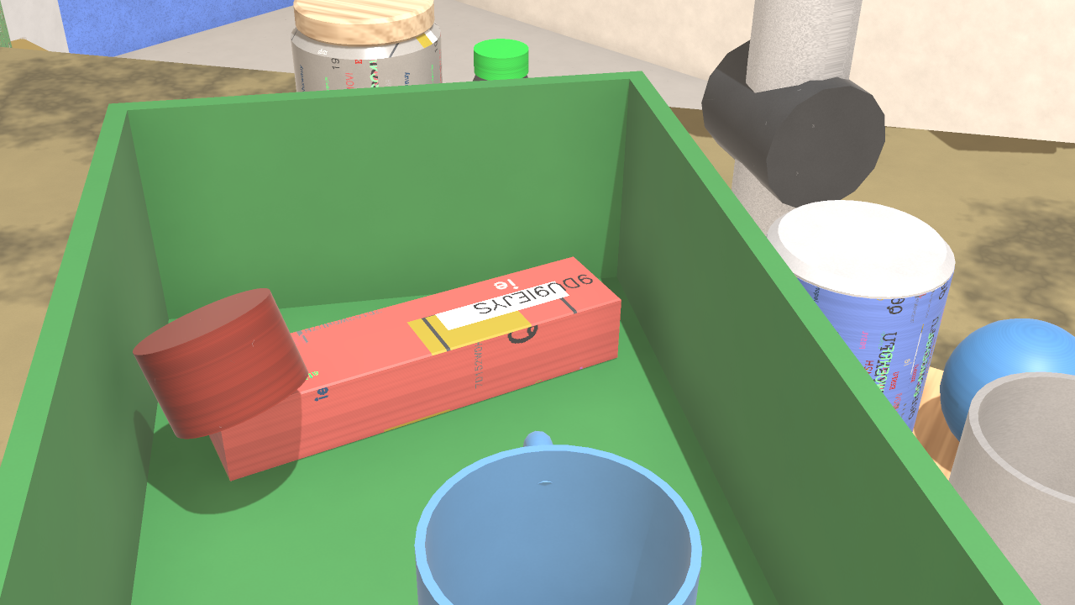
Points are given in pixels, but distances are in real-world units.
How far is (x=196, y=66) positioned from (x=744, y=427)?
0.616 m

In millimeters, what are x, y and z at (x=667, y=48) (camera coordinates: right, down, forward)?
(398, -780, 3424)

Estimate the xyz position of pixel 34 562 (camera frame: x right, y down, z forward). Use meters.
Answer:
(-0.137, 0.071, 0.304)

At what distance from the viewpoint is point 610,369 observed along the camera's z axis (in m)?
0.551

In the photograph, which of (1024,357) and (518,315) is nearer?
(1024,357)

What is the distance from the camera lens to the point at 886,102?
3003mm

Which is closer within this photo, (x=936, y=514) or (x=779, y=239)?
(x=936, y=514)

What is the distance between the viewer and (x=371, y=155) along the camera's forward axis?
555 mm

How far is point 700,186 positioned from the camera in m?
0.469

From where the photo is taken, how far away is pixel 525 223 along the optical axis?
0.593 metres

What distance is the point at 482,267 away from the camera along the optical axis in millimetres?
603

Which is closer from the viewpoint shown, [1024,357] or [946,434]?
[1024,357]

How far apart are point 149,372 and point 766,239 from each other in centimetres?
23.9

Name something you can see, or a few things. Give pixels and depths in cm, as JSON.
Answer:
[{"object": "mug", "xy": [557, 533], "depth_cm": 38.3}]

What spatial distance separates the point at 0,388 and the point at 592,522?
322 millimetres

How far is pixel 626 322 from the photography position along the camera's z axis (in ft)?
1.923

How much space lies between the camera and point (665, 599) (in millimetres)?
365

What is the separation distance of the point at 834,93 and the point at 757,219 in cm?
8.0
